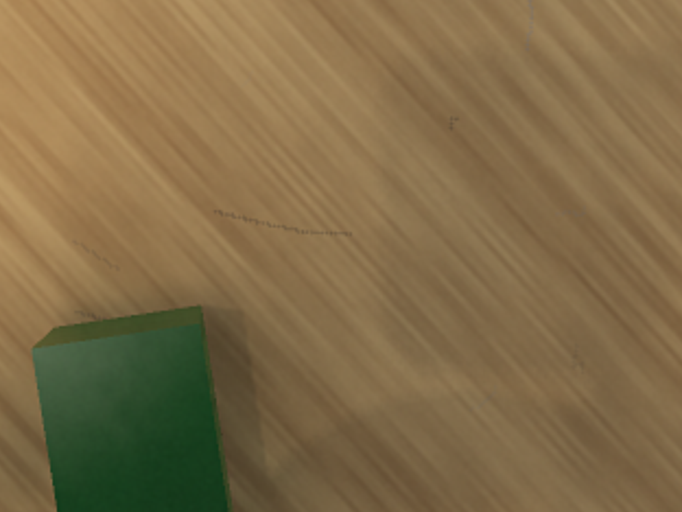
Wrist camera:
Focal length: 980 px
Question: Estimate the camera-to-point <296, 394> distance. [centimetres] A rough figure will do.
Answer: Approximately 15 cm

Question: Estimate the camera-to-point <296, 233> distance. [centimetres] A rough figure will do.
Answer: Approximately 15 cm

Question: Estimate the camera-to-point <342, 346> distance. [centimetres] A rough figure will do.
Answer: Approximately 15 cm

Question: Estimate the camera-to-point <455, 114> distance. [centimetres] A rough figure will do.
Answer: Approximately 15 cm

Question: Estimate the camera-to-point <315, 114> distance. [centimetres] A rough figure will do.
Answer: Approximately 15 cm

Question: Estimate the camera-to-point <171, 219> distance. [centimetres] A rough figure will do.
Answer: Approximately 14 cm

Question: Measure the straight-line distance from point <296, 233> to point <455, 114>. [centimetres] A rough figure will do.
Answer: Approximately 3 cm

